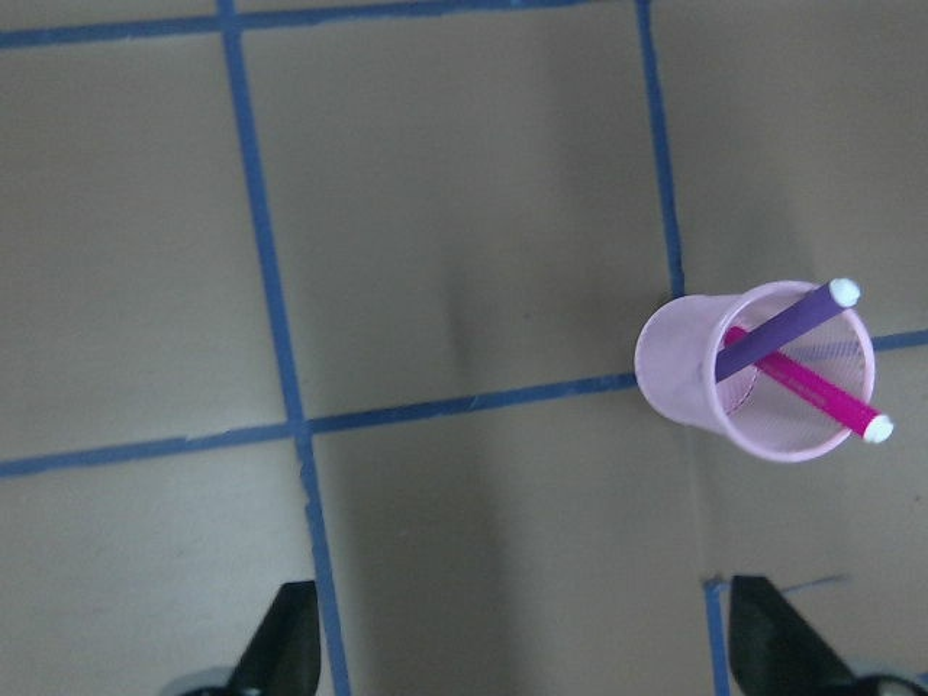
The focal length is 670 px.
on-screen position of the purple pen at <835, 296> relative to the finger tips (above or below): Above
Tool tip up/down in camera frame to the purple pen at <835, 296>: Up
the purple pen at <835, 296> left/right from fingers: Right: 157 mm
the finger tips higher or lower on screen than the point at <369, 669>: Higher
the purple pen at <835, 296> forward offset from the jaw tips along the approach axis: 162 mm
